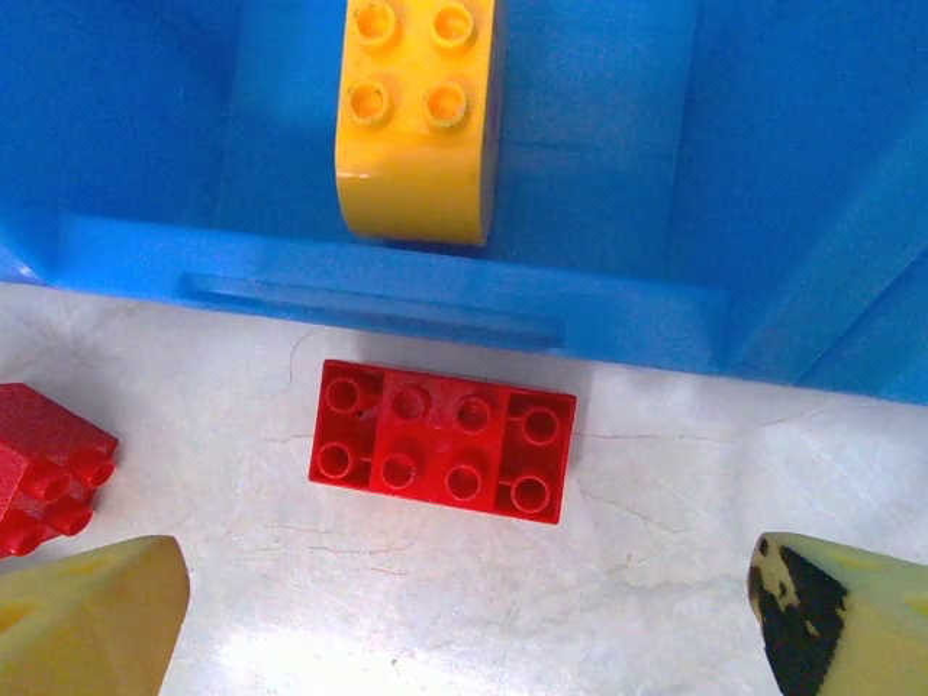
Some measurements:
Q: Compared with the right side of the image, does the left side show less or more of the blue bin at pixel (714, 184)?
A: less
Q: From the viewpoint of someone looking out from the camera, is the blue bin at pixel (714, 184) on their right or left?
A: right
